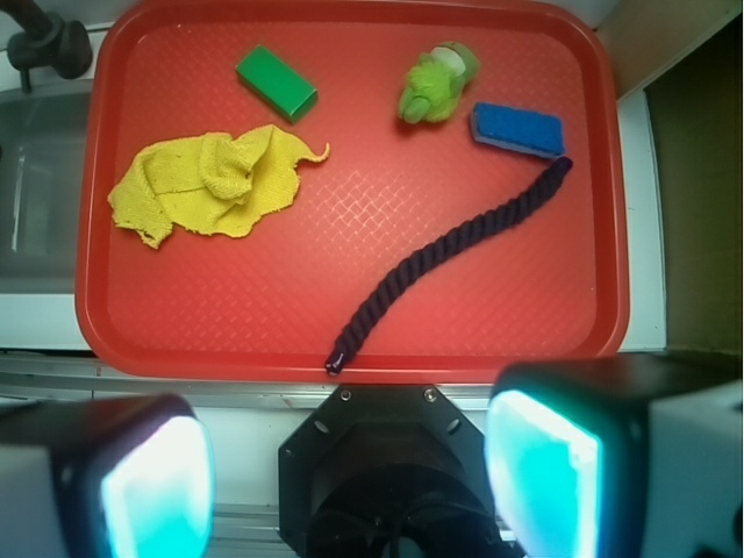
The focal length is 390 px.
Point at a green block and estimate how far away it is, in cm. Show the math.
Position in the image: (278, 83)
Opposite edges: (245, 57), (309, 110)
Size in the image = sqrt((309 - 245)^2 + (110 - 57)^2) = 83 px
Real size: about 6.3 cm
Depth = focal length * real size / size in the image = 390 * 6.3 / 83 = 29.6 cm
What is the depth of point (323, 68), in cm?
28.7
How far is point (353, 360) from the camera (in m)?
0.26
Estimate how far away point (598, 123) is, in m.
0.28
